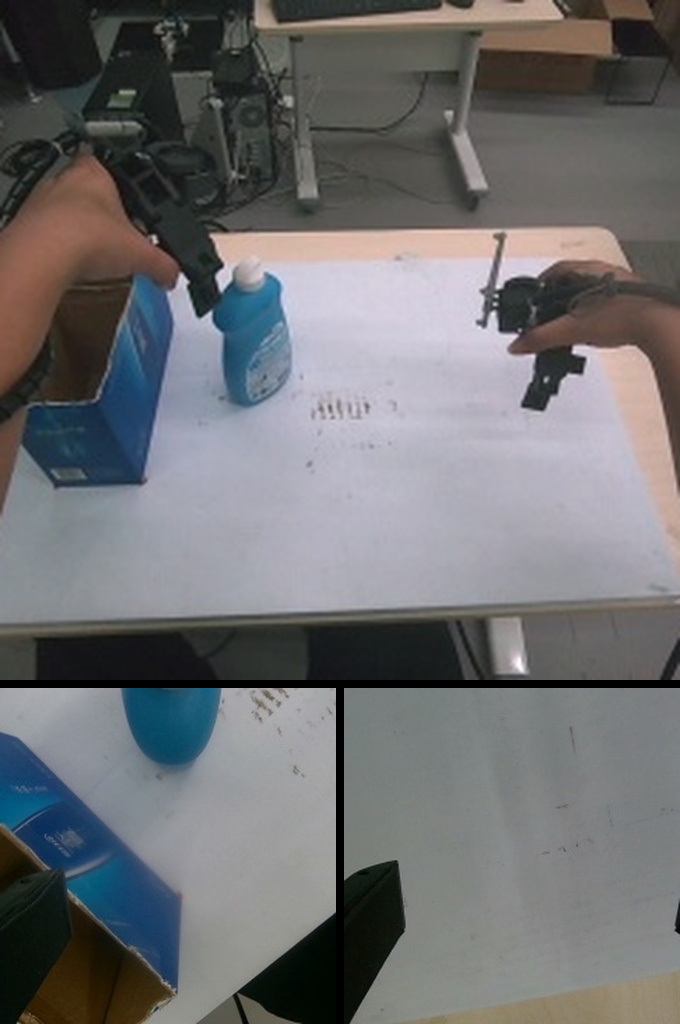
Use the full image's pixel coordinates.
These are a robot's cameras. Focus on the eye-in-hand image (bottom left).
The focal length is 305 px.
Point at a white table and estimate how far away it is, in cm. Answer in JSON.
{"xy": [311, 821], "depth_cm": 33.6}
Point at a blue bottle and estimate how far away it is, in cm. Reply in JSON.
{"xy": [170, 722], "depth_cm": 25.1}
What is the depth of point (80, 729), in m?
0.309
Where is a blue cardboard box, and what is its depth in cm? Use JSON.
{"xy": [101, 872], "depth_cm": 23.3}
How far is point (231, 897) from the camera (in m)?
0.356
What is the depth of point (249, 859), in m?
0.345
